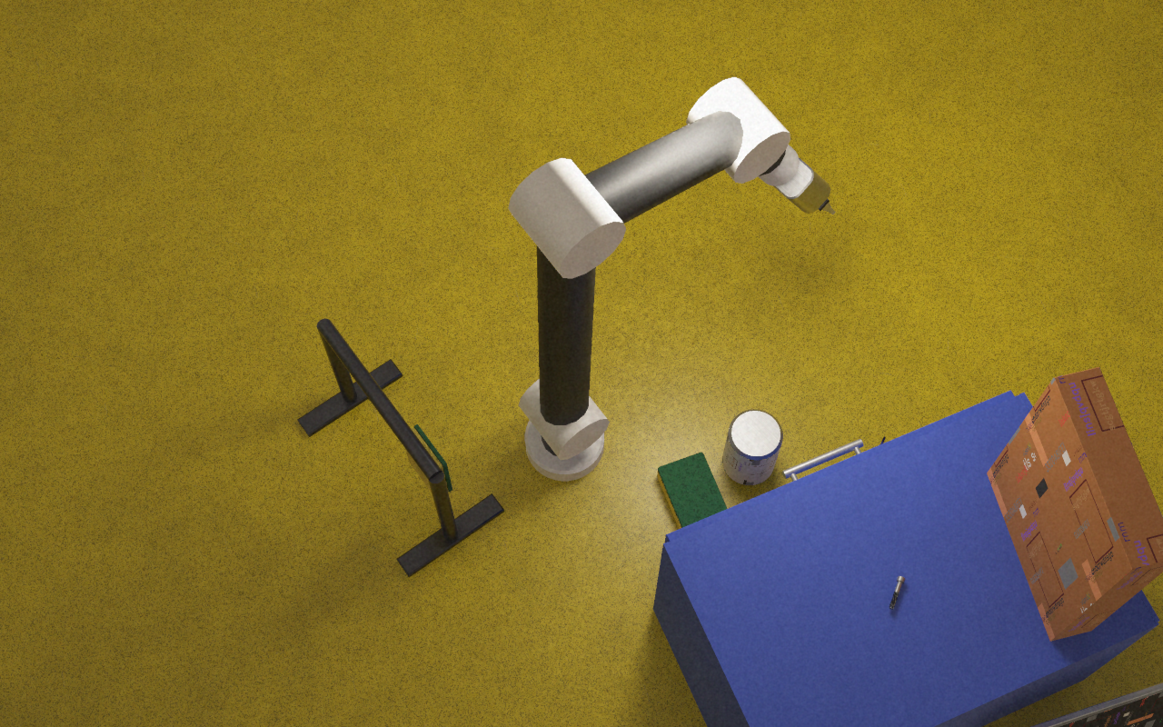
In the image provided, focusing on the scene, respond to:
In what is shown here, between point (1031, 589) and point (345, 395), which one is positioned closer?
point (1031, 589)

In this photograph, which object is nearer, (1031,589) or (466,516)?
(1031,589)

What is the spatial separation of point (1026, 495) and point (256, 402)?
1084 millimetres

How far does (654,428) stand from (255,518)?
1.882 ft

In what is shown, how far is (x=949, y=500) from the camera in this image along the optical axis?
185.1cm

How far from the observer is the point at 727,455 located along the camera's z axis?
2128mm

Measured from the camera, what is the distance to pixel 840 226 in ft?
7.67

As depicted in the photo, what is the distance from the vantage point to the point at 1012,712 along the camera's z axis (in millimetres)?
2034

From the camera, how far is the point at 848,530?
6.025 feet

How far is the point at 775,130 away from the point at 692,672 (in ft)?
2.28

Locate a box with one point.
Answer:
[1078, 505]

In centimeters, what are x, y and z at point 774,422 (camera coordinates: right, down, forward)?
(26.1, 7.9, 209.2)

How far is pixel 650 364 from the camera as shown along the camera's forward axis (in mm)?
2247

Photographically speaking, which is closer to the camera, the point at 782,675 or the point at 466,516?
the point at 782,675

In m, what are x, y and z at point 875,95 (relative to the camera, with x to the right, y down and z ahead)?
(0.462, -0.421, 2.434)

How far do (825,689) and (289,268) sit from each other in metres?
1.04

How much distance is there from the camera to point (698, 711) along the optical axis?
2.04m

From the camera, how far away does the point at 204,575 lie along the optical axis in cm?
212.0
